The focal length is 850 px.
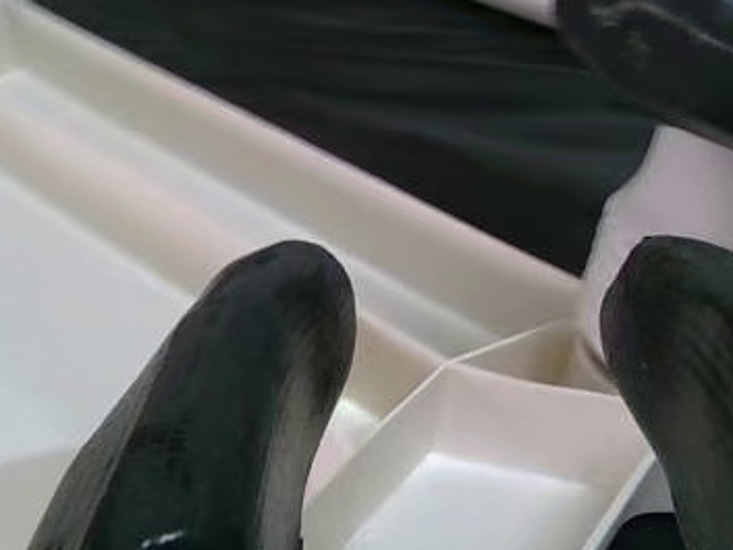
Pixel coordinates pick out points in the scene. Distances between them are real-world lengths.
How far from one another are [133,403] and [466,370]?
0.155 metres

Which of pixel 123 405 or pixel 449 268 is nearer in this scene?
pixel 123 405

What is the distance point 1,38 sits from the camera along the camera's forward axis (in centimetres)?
35.2

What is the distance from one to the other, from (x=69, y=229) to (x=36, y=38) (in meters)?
0.113

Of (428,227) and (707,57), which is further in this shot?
(428,227)

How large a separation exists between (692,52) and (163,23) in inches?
14.14

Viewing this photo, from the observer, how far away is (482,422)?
0.715 feet

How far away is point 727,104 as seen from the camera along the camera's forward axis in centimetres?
15.6

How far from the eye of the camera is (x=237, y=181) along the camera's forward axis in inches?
12.53

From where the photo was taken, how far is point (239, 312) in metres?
0.079

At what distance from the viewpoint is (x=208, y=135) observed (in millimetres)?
325

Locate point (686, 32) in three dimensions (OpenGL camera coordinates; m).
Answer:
(0.061, 0.046, -0.154)

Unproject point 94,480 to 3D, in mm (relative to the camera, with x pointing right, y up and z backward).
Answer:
(-20, -15, -64)

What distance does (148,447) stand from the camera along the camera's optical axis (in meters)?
0.064

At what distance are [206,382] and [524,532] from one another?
0.499 feet

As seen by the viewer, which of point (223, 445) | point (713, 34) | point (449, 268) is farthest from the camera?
point (449, 268)

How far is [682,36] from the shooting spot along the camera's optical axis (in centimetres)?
15.4

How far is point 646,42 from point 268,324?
11.3cm

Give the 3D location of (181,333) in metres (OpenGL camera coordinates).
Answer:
(-0.017, -0.005, -0.077)

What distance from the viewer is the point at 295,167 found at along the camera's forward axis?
0.994 ft

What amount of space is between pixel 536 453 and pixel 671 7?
11.5 cm

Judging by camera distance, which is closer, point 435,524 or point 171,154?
point 435,524

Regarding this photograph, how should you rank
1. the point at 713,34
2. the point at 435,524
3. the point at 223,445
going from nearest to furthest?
the point at 223,445
the point at 713,34
the point at 435,524
